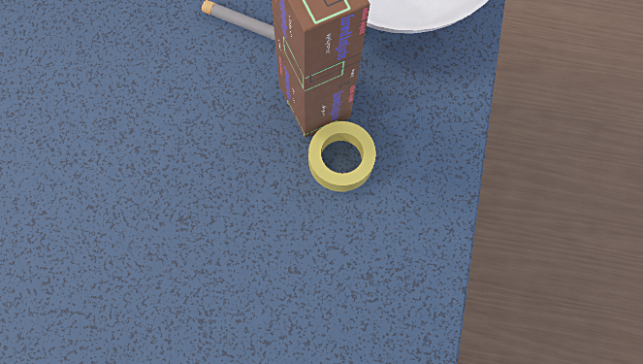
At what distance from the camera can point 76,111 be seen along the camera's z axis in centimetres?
55.2

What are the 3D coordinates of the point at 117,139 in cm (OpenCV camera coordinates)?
(-15.9, -3.3, 54.7)

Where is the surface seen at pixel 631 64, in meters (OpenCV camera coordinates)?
(0.540, -0.205, 1.238)

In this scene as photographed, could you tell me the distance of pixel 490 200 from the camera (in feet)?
3.839

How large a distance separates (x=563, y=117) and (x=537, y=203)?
0.525 feet

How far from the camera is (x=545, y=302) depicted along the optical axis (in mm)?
1129

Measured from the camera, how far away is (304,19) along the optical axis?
37.7 centimetres

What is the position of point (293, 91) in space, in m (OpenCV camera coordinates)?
(-0.020, -0.065, 0.503)

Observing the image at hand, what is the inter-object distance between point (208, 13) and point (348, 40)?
198mm

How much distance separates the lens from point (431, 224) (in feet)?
1.754

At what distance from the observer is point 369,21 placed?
1.694ft

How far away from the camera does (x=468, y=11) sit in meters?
0.520

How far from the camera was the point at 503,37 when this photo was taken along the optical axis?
124.7 centimetres

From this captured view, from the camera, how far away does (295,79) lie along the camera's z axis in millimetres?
471
